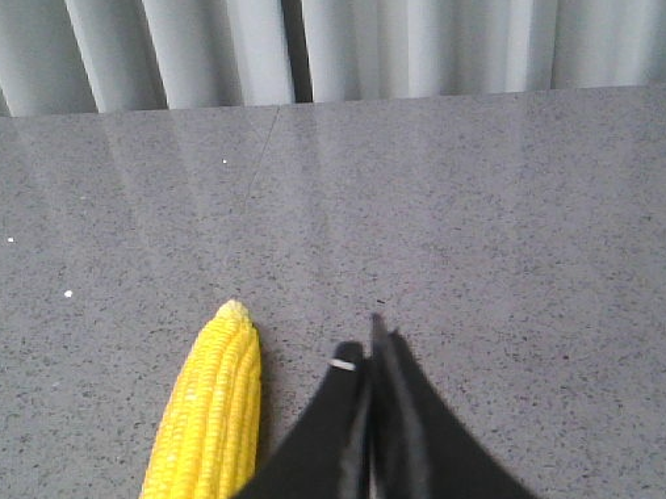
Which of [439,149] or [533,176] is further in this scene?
[439,149]

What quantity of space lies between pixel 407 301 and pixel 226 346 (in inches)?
5.46

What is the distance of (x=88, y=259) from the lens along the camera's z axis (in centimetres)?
53.0

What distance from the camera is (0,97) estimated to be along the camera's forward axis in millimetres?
809

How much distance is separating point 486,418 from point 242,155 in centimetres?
39.2

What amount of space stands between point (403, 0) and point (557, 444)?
51.7 centimetres

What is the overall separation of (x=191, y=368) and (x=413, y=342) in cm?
14.1

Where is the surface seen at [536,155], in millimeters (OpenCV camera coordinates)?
(193, -89, 603)

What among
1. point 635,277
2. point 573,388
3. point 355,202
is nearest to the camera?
point 573,388

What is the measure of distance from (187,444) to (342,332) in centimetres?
14.5

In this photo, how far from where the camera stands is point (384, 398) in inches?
3.68

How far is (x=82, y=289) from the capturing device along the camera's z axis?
497 mm

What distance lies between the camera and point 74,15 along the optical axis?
2.351ft

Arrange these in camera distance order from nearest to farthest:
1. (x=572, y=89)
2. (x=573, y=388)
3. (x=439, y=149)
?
(x=573, y=388)
(x=439, y=149)
(x=572, y=89)

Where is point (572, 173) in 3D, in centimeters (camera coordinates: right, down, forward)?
(21.4, -6.8, 56.9)

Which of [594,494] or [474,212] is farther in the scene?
[474,212]

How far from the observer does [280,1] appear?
706 mm

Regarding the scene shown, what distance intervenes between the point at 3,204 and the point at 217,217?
0.214 m

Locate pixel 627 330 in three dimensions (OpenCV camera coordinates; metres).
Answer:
(0.186, 0.051, 0.407)

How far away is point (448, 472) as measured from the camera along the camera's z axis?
7.4 cm

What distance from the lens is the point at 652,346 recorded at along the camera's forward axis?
0.395 metres

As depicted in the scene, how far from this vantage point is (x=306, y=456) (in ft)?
0.259

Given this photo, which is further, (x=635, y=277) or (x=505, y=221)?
(x=505, y=221)
